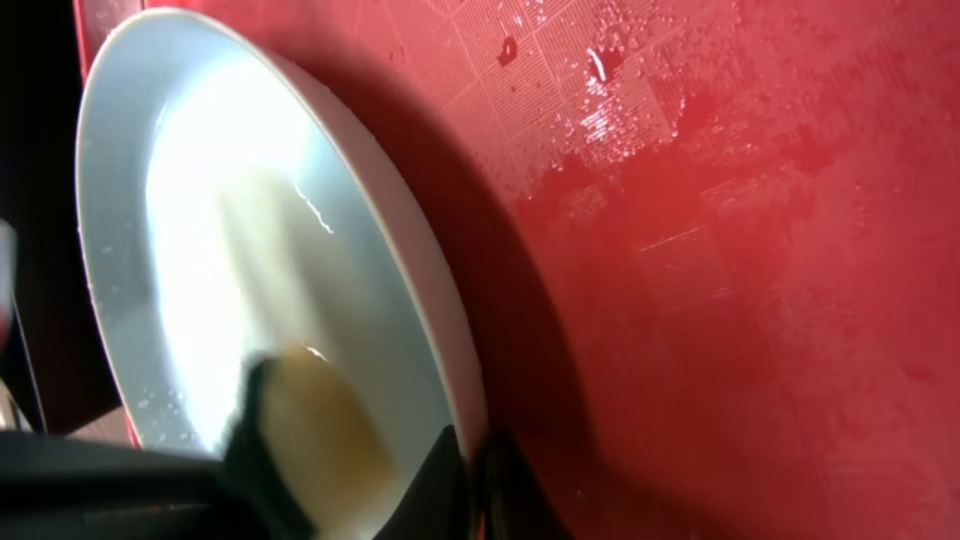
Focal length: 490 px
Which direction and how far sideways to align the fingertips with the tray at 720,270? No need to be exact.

Right: 4 cm

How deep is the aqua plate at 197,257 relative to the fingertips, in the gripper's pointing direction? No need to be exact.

7 cm

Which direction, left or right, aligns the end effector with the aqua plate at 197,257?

Left

